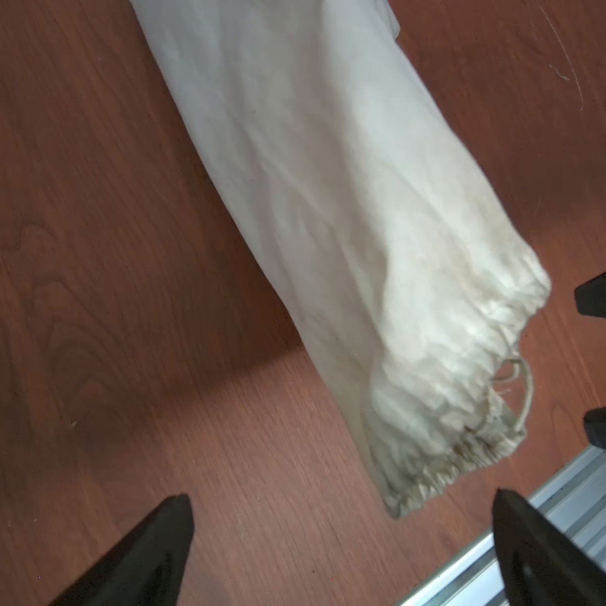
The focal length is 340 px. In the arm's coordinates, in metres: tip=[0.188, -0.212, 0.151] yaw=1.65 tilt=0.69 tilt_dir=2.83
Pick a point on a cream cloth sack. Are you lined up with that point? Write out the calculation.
Cream cloth sack: pixel (403, 272)
Spot straight below the gripper: (281, 429)
Gap right in the image: about 0.019 m
Gap up in the image: about 0.064 m
Image right, in the arm's axes = (cos(yaw), sin(yaw)) = (cos(1.65), sin(1.65)) = (-0.079, 0.997)
Image up, in the arm's axes = (-sin(yaw), cos(yaw)) = (-0.997, -0.079)
Move = gap right * image right + gap up * image up = 0.019 * (-0.079, 0.997) + 0.064 * (-0.997, -0.079) = (-0.065, 0.014) m
New position = tip + move = (0.188, -0.212) + (-0.065, 0.014) = (0.123, -0.198) m
Distance to move = sqrt((-0.065)^2 + 0.014^2) = 0.066 m
Lined up (within 0.02 m)? 0.066 >= 0.02, so no
